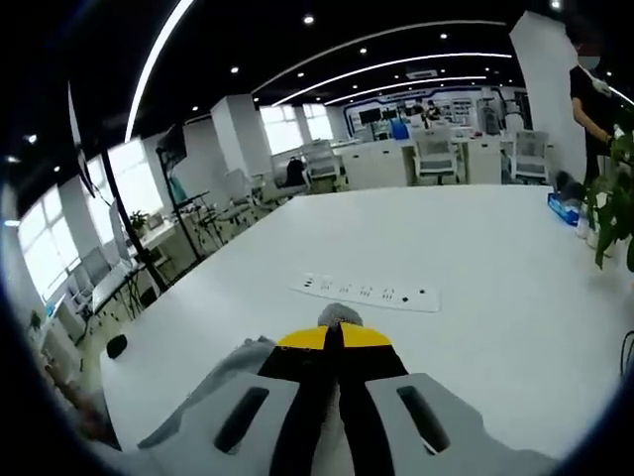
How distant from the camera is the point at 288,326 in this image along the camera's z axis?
33.1 centimetres

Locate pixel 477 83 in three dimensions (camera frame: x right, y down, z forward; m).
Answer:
(4.554, -4.452, 3.840)

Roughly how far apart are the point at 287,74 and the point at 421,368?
5297mm

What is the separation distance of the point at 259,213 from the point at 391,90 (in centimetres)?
539.1

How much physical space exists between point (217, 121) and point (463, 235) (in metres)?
5.043

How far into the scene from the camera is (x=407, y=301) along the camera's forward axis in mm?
311

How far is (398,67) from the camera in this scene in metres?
4.215

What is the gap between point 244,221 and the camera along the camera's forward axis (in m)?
3.554

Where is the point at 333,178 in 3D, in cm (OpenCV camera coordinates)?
(9.0, -74.7, 293.2)

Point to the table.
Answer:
[446,238]

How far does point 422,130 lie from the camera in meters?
2.160

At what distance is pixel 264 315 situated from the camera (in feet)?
1.211

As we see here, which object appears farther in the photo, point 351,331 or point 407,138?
point 407,138

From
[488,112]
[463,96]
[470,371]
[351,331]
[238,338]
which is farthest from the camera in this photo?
[463,96]

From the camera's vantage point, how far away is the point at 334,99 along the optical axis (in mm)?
5704

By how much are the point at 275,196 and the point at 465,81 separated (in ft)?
21.136

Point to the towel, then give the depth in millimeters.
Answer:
(340, 315), 124 millimeters

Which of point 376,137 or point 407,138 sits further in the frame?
point 376,137

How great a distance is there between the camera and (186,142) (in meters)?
3.689

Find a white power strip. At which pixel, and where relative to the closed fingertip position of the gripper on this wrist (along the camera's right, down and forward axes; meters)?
[367,291], offset (0.061, 0.053, 0.237)
